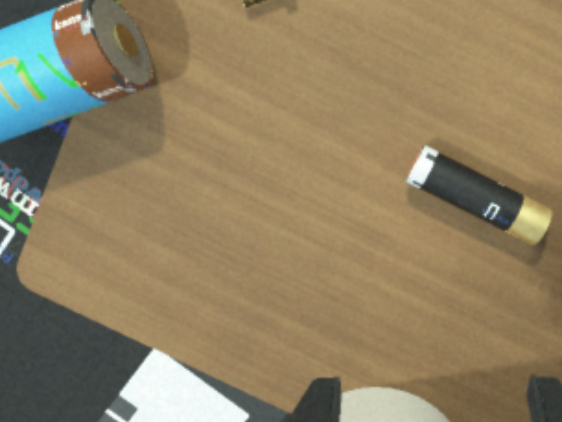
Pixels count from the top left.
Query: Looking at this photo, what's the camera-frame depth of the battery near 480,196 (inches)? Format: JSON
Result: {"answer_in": 7}
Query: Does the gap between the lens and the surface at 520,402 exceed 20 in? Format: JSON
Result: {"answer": false}
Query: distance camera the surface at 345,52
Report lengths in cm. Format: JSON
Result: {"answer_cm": 20}
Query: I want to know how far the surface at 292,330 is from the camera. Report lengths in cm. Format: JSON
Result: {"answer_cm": 23}
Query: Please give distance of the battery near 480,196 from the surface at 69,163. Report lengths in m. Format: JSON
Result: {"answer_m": 0.15}
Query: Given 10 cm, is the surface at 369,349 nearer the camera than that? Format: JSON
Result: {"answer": false}
